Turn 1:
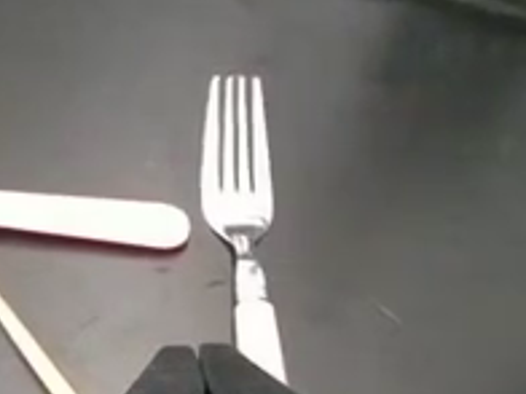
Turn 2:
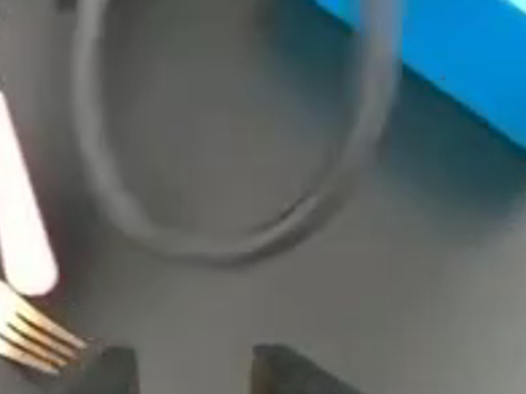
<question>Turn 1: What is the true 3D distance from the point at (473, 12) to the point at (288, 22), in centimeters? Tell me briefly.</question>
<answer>About 9.2 cm apart.</answer>
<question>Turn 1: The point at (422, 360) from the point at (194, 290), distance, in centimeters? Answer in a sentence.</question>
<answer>That's roughly 8.0 cm.</answer>
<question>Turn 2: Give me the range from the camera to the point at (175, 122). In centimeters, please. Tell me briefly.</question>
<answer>Depth: 39.6 cm.</answer>
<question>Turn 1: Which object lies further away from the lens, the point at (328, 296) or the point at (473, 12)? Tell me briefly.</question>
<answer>The point at (473, 12).</answer>
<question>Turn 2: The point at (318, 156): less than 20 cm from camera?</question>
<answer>No.</answer>
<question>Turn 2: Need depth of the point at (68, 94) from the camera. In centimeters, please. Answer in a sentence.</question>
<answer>It's 38.5 cm away.</answer>
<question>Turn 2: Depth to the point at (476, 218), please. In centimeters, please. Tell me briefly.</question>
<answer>Close to 41.5 cm.</answer>
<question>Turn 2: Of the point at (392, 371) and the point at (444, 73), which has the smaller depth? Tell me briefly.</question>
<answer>the point at (392, 371)</answer>
